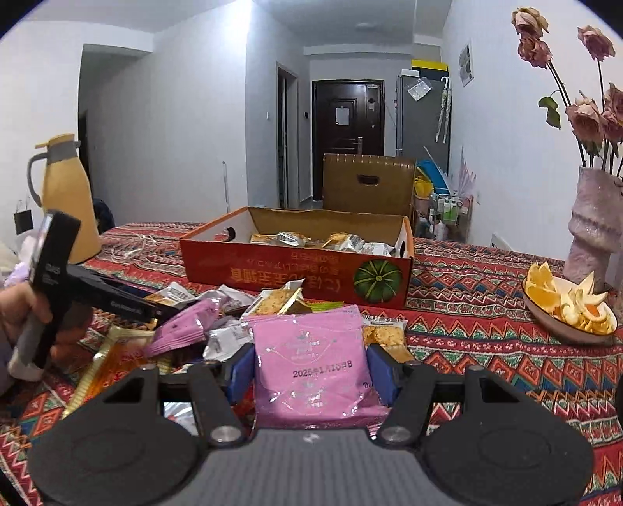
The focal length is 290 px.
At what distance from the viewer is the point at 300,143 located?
13.447ft

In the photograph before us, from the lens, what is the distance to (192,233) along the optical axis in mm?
422

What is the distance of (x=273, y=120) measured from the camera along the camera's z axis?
3095mm

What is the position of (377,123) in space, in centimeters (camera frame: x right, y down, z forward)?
(104.1, -252.4, 405.3)

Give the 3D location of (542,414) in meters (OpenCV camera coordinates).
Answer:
(0.058, 0.034, 0.050)

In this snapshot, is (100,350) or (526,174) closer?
(100,350)

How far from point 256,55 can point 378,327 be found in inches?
128.05

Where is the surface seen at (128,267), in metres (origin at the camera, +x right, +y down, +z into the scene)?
(-0.353, -0.026, 0.475)

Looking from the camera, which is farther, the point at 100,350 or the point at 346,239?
the point at 346,239

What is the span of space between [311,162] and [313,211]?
445.8cm

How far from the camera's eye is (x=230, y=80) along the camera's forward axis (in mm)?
2290

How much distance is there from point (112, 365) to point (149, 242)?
45.6 cm

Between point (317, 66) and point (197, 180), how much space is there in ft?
9.632

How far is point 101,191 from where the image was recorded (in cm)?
326.3

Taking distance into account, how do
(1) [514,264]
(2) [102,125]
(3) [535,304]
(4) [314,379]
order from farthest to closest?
1. (2) [102,125]
2. (1) [514,264]
3. (3) [535,304]
4. (4) [314,379]

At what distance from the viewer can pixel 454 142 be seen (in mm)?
2256

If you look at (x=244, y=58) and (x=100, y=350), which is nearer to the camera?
(x=100, y=350)

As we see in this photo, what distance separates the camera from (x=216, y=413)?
0.208 ft

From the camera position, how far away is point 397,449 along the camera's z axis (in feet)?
0.170

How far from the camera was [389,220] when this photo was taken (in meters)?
0.524

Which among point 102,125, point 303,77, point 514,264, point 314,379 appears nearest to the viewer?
point 314,379

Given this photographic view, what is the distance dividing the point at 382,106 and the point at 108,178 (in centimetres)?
427.5

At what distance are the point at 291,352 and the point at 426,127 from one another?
3.055m
